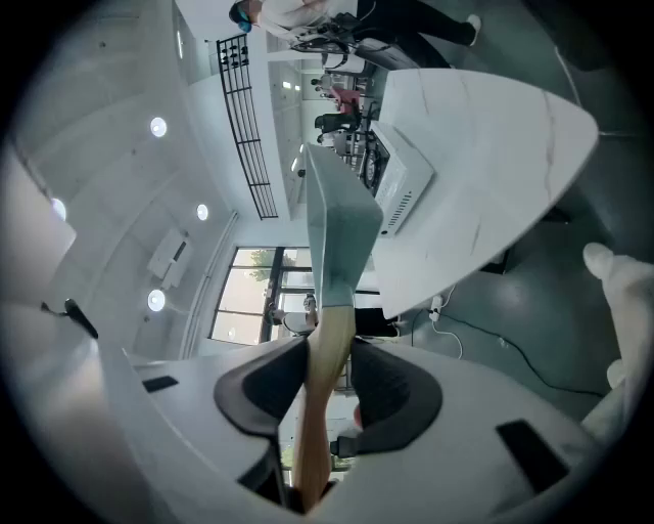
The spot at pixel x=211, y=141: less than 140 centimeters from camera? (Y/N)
N
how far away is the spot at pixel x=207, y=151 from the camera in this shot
363 centimeters
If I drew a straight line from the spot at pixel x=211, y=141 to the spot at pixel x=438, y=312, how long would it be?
649 centimeters
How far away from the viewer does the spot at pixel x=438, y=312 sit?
109 centimeters
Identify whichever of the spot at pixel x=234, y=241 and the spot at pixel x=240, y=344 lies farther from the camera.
The spot at pixel x=234, y=241
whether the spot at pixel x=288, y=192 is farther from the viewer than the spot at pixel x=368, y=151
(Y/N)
Y
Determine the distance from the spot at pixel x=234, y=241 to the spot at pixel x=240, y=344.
396 centimeters
